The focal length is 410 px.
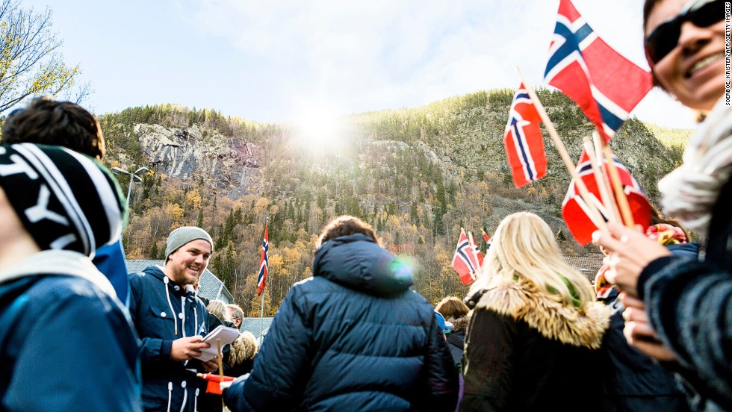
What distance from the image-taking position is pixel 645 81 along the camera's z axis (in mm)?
2057

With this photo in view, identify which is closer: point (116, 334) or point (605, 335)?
point (116, 334)

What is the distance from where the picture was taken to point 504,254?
90.7 inches

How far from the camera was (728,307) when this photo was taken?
0.66m

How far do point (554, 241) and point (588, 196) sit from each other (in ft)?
3.96

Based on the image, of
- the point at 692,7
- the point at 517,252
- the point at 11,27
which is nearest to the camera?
the point at 692,7

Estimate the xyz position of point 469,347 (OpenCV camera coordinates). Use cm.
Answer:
(52, 72, 208)

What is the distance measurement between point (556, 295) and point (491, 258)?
433 millimetres

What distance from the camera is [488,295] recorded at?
6.93ft

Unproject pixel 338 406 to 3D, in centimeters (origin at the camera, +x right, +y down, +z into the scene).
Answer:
(-12, 90, 185)

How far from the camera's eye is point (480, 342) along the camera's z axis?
2.03 metres

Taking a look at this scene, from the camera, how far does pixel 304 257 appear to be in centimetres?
7538

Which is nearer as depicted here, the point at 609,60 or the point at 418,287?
the point at 609,60

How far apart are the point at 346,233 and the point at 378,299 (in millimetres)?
420

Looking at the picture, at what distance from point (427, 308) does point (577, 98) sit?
4.32ft

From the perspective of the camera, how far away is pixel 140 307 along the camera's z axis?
9.00 ft

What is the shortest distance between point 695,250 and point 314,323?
73.7 inches

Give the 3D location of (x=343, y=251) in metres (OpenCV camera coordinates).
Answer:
(-0.12, 0.23, 2.09)

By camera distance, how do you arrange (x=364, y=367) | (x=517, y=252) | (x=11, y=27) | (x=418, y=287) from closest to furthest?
(x=364, y=367)
(x=517, y=252)
(x=11, y=27)
(x=418, y=287)

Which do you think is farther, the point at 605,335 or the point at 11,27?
the point at 11,27

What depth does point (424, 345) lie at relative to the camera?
7.09ft

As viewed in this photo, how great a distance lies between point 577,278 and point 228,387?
1.97 m

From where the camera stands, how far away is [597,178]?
1.19 m
